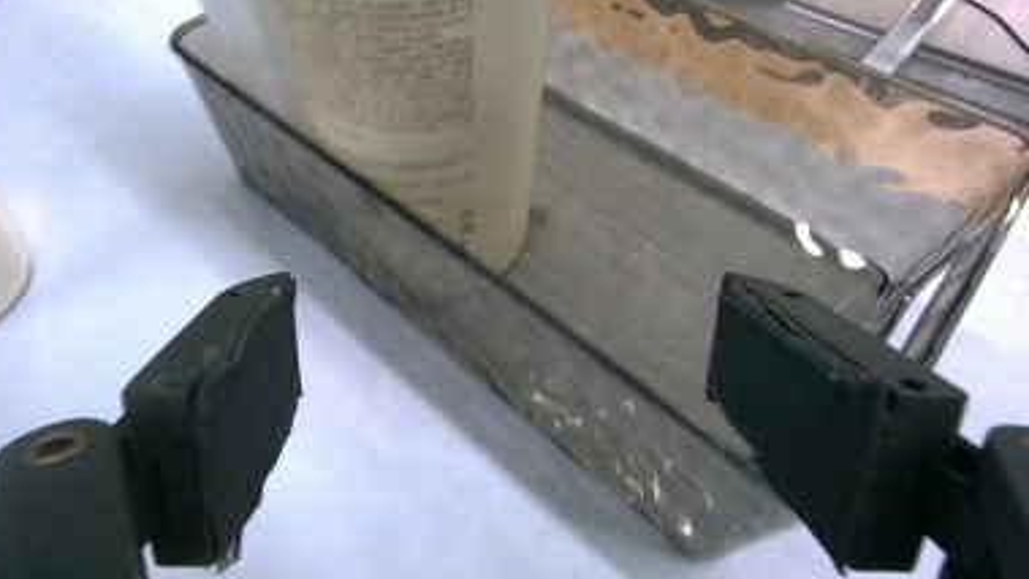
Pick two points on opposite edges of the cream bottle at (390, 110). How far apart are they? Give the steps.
Real span ~ 7.1 cm
Endpoints: (305, 110), (538, 110)
Span in the image = 538 - 305 = 233 px
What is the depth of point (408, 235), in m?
0.178
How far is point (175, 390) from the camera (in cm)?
6.5
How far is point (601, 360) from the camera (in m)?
0.143
